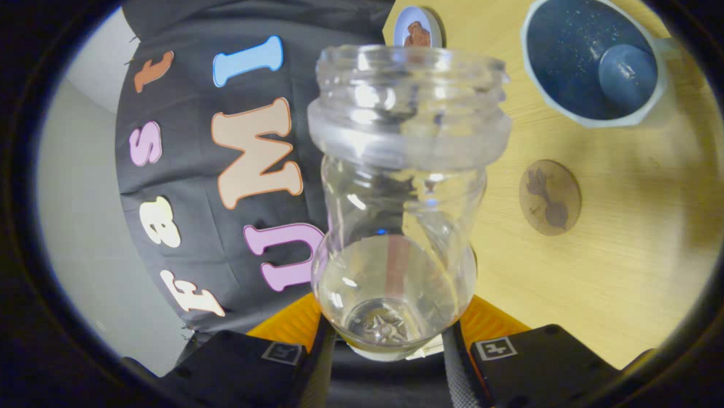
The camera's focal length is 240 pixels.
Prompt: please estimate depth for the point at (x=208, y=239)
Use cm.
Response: The point at (x=208, y=239) sits about 72.4 centimetres away.

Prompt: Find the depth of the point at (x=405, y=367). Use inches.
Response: Roughly 25.1 inches from the viewpoint.

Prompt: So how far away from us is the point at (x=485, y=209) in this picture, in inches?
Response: About 11.4 inches.

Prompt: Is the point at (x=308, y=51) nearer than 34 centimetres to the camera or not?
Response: no

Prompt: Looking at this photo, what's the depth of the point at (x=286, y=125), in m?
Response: Somewhere near 0.654 metres.

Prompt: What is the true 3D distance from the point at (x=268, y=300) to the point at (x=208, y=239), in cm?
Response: My estimate is 34.0 centimetres.

